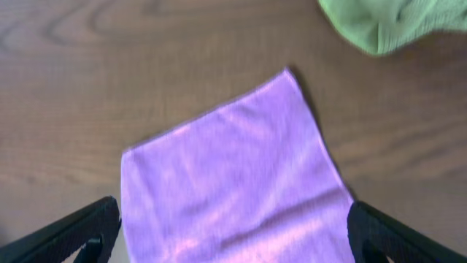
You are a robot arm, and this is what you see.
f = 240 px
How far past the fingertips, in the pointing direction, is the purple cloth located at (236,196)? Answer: 15.8 cm
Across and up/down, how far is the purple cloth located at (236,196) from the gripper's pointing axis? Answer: right: 0.5 cm and down: 12.3 cm
